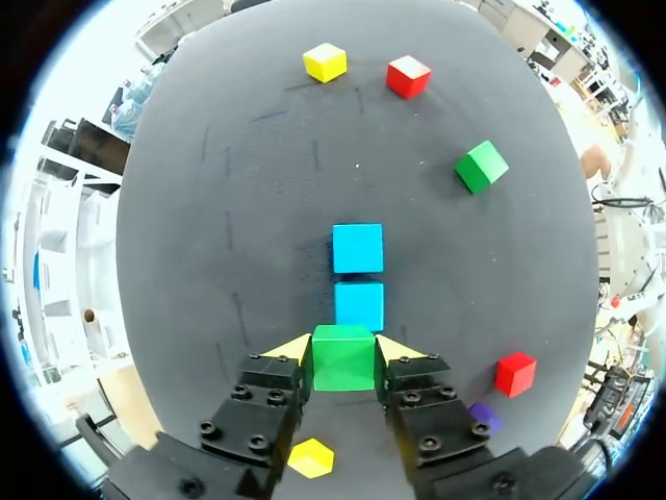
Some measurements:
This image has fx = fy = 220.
Prompt: Interpolating halfway from the end blue cube at <357, 242> toward the green cube at <482, 166>, is the new point to the right or left of where you started?
A. left B. right
Response: B

Prompt: Trimming the image upward from its lower edge, which of the green cube at <482, 166> or the end blue cube at <357, 242> is the first to be trimmed off?
A. the end blue cube B. the green cube
Response: A

Prompt: Suppose the green cube at <482, 166> leans over sideways onto the end blue cube at <357, 242>. Which side of the green cube at <482, 166> should be propped, right or left, camera's view?
A. right B. left
Response: B

